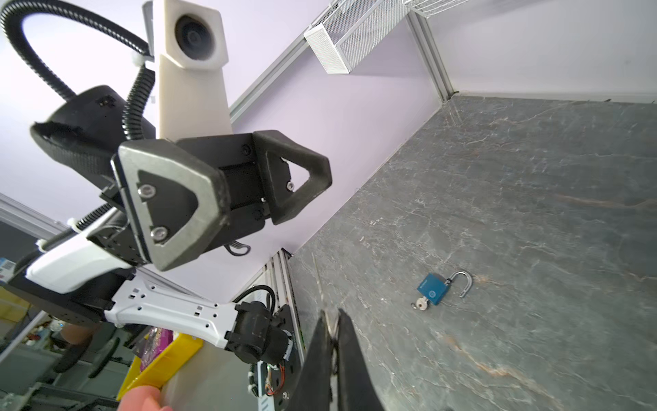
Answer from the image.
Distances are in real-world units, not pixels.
line length the spot at <576, 52> to the spot at <256, 135> - 59.2 centimetres
the spot at <106, 137> depth from viewpoint - 17.5 centimetres
sensor-to-spot at <240, 26> distance - 53.2 centimetres
camera-to-spot at <256, 135> distance - 16.7 centimetres
lens-to-spot at <516, 298> distance - 31.6 centimetres
